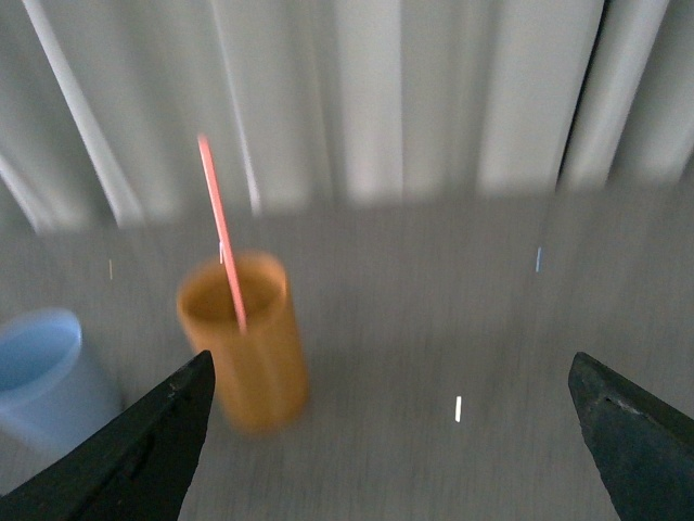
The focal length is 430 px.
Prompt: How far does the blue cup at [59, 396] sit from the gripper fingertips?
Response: Around 11.7 inches

